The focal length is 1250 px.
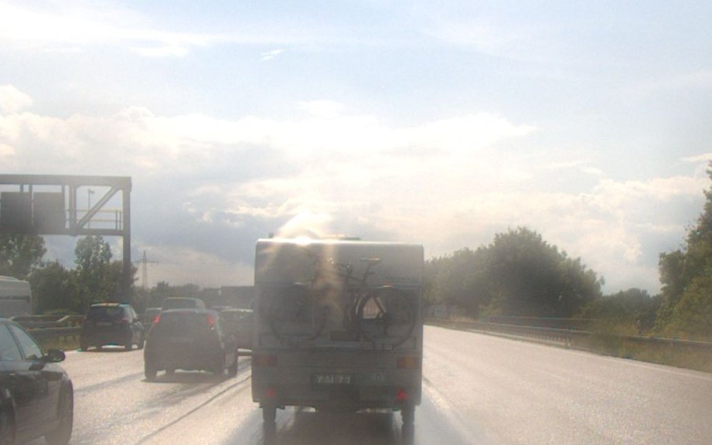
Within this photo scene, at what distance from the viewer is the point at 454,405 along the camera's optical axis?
20.1 metres

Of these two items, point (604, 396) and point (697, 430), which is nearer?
point (697, 430)

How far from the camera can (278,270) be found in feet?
51.0

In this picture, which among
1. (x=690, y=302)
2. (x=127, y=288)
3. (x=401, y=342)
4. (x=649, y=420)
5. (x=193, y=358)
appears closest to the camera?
(x=401, y=342)

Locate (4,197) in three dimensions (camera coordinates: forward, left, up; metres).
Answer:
(66.33, 18.50, 1.24)

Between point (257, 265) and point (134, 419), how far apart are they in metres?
3.27

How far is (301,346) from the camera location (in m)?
15.1

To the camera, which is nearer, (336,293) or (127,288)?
(336,293)

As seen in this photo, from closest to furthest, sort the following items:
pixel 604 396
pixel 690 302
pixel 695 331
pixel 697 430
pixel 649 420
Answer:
1. pixel 697 430
2. pixel 649 420
3. pixel 604 396
4. pixel 695 331
5. pixel 690 302

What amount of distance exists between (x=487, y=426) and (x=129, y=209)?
50908 millimetres

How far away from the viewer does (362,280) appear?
597 inches

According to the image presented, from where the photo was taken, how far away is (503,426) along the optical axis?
16706mm

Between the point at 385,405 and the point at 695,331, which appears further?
the point at 695,331

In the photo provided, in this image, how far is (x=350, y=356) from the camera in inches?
602

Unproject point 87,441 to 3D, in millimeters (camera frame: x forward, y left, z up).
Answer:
(14234, 3069, -2391)

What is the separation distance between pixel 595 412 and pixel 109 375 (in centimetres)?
1249

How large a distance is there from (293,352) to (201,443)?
1.72m

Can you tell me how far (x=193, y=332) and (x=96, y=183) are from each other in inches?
1597

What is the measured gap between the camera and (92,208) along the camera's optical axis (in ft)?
216

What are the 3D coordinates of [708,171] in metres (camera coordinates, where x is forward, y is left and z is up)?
(47.70, -13.50, 1.88)

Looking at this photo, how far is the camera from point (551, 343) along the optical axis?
64536 millimetres

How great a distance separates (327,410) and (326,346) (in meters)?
1.23

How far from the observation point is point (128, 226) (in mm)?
65519
